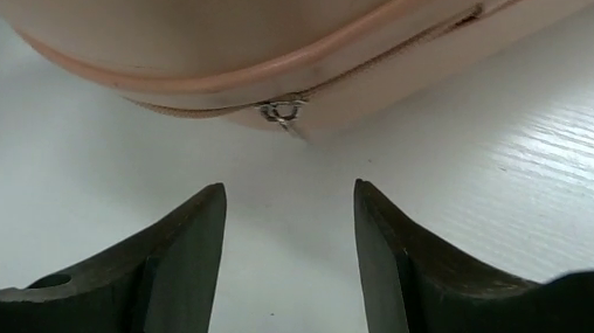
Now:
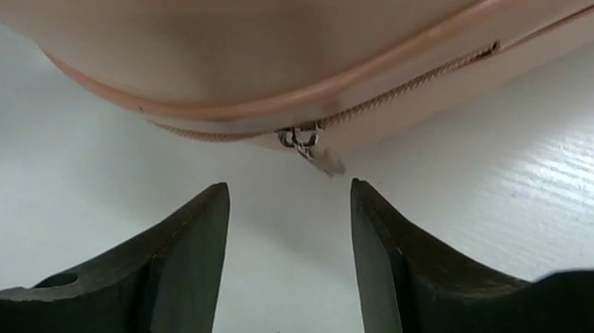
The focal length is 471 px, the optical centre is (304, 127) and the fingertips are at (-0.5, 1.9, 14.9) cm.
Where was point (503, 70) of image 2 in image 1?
[490, 38]
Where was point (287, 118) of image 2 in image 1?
[268, 90]
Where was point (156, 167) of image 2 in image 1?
[144, 155]
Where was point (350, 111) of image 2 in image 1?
[332, 81]
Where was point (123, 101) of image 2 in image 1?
[98, 77]
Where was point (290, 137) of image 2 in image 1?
[271, 110]
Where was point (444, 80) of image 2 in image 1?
[430, 45]
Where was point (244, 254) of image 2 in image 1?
[239, 244]
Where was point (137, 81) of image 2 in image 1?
[114, 56]
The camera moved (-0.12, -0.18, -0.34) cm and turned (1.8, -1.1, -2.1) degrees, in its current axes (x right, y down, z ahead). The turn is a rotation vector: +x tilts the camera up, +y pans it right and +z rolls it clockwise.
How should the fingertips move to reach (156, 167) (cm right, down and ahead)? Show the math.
Match in image 1: (144, 155)
Lens distortion: small
Without the rotation = (144, 155) rotated by (-1.8, 1.1, 2.1) degrees = (153, 164)
Parallax in x = 153 - 156 = -3 px, too small to triangulate
Depth ≈ 27.1 cm
Right of the camera = (x - centre x) * depth / focal length = (156 - 304) * 27.1 / 471 = -8.5 cm
Down from the camera = (y - centre y) * depth / focal length = (167 - 127) * 27.1 / 471 = 2.3 cm
Offset = (right, down, depth) - fingertips = (-8.5, 2.3, 27.1) - (-0.5, 1.9, 14.9) = (-8.0, 0.4, 12.2) cm
Is that point where the fingertips would close? no
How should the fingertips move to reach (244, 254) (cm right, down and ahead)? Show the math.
Match in image 1: (239, 244)
Lens distortion: small
Without the rotation = (239, 244) rotated by (-1.8, 1.1, 2.1) degrees = (243, 257)
Parallax in y = 257 - 254 = 3 px, too small to triangulate
Depth ≈ 24.4 cm
Right of the camera = (x - centre x) * depth / focal length = (244 - 304) * 24.4 / 471 = -3.1 cm
Down from the camera = (y - centre y) * depth / focal length = (254 - 127) * 24.4 / 471 = 6.6 cm
Offset = (right, down, depth) - fingertips = (-3.1, 6.6, 24.4) - (-0.5, 1.9, 14.9) = (-2.6, 4.7, 9.5) cm
Is that point where the fingertips would close? no
